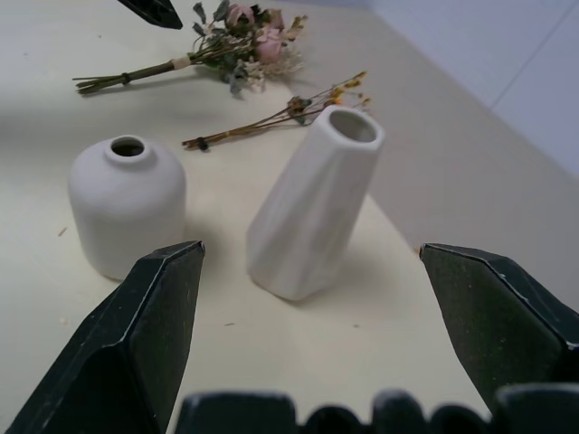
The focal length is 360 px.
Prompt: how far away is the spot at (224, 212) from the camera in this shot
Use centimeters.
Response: 32.8 cm

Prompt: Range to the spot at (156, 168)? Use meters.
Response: 0.217 m

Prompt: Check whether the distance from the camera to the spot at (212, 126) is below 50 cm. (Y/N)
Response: Y

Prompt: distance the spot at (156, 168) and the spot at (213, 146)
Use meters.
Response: 0.172 m

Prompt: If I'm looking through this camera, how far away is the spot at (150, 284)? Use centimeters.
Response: 6.8 cm

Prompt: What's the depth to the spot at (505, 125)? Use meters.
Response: 0.661 m

